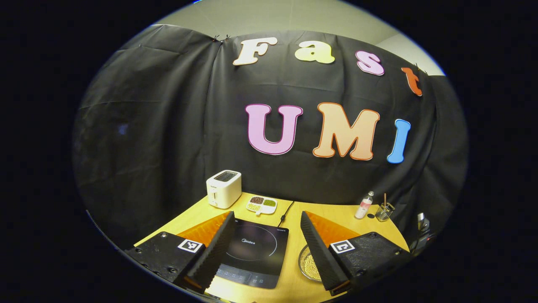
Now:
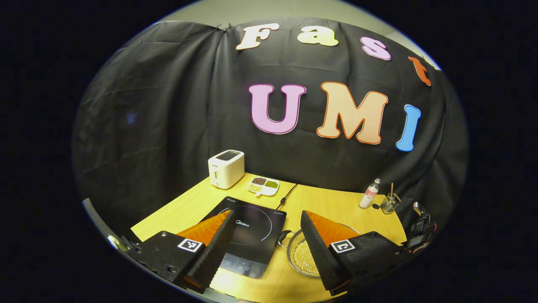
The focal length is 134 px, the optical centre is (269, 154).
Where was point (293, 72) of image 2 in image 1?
[290, 91]
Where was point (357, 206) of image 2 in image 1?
[353, 217]
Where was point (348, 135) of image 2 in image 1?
[342, 154]
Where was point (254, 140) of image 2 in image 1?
[250, 160]
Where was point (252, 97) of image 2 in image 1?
[249, 117]
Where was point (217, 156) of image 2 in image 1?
[215, 177]
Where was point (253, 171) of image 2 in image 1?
[250, 190]
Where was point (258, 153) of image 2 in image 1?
[254, 173]
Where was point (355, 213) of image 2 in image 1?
[352, 224]
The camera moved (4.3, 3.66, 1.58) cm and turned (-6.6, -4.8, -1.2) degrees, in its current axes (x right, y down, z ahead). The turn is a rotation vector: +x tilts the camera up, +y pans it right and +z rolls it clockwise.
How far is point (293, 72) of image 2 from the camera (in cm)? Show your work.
Match in image 1: (290, 91)
Lens distortion: too large to triangulate
Depth ≈ 50.4 cm
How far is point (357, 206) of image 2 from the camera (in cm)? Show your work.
Match in image 1: (353, 217)
Lens distortion: too large to triangulate
Depth ≈ 51.9 cm
